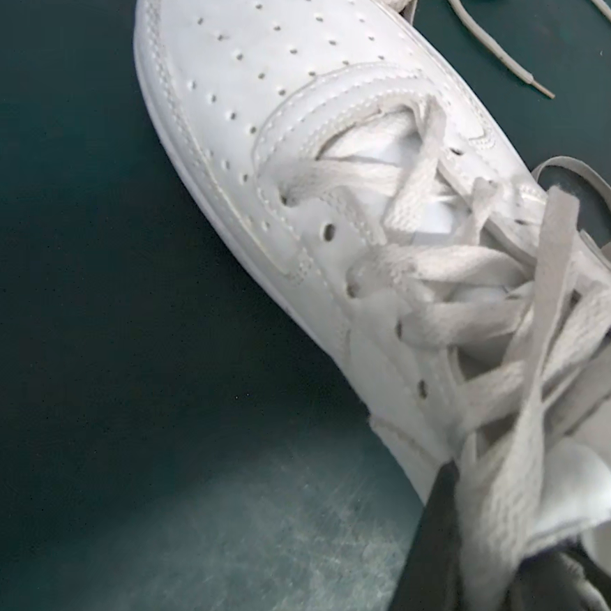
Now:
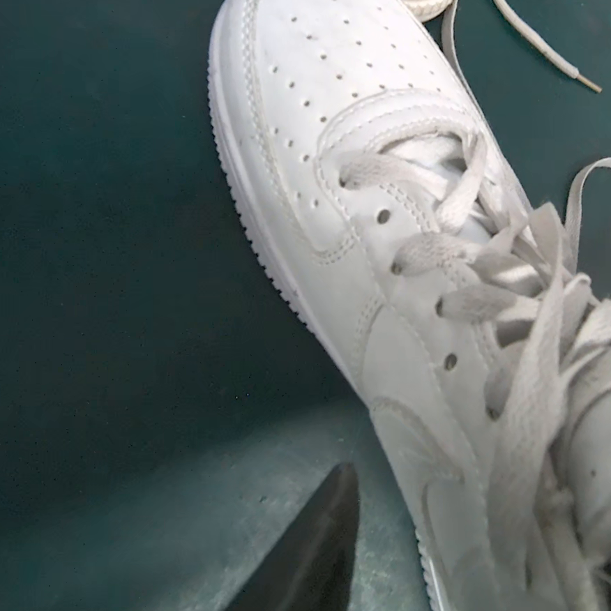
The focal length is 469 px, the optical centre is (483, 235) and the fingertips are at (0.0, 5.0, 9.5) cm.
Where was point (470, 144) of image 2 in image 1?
[423, 114]
